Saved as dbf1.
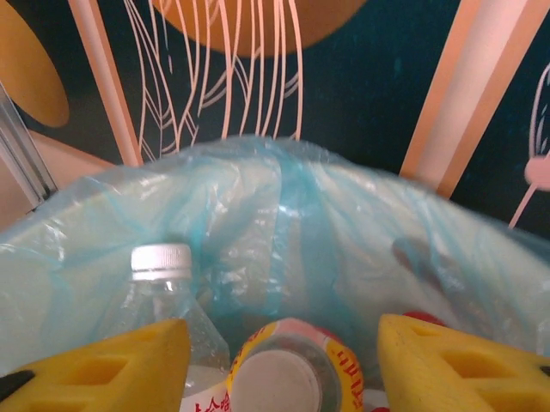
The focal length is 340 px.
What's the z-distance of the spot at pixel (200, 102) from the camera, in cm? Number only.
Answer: 33.2
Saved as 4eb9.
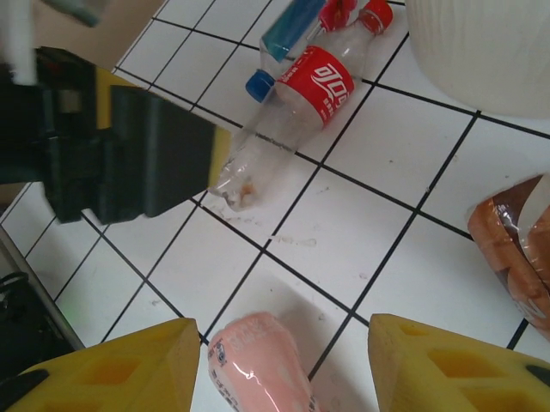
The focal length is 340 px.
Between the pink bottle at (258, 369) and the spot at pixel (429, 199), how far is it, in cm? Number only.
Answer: 19.0
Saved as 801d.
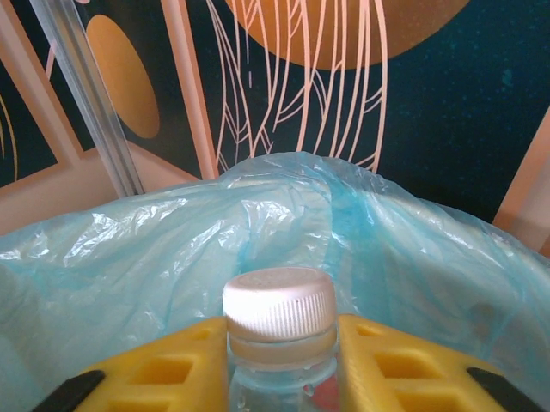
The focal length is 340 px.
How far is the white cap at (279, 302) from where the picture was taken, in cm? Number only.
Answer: 8.3
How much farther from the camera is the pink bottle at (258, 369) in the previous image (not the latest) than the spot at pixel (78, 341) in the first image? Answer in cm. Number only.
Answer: 4.9
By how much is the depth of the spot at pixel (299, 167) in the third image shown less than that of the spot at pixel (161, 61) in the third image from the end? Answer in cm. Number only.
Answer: 16.3
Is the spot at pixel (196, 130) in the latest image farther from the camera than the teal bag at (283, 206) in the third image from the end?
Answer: yes
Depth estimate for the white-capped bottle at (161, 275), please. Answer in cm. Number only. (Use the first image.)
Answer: 17.8
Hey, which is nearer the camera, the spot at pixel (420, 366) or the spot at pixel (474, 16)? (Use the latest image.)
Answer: spot at pixel (420, 366)
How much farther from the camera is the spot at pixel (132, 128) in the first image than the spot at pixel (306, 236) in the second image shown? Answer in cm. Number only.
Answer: 9.8
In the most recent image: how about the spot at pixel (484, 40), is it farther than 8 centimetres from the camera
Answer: yes
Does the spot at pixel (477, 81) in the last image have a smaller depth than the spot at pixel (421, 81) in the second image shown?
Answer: yes
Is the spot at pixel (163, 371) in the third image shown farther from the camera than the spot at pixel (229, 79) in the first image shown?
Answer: no
